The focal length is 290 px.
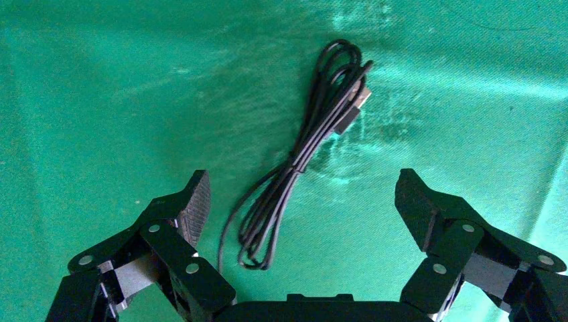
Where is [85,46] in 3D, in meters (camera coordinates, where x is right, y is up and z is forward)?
(-0.111, 0.065, 0.160)

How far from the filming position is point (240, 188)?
0.644 ft

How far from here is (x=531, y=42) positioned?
189 millimetres

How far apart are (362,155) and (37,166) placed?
205 mm

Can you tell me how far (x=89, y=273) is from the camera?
81mm

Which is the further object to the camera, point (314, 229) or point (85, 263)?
point (314, 229)

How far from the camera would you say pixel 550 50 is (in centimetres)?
19.3

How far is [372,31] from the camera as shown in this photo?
175mm

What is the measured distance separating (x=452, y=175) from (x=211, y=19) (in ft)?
0.633

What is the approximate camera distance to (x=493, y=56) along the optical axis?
0.189m

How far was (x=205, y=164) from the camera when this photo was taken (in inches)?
7.43

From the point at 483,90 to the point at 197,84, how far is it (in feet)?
0.614

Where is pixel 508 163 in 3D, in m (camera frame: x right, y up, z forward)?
(0.166, 0.001, 0.216)

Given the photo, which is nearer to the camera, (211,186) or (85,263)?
(85,263)

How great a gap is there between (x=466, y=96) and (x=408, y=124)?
44 mm

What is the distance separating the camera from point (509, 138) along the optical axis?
0.687 ft

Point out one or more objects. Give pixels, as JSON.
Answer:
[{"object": "thin looped black wire", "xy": [295, 162]}]
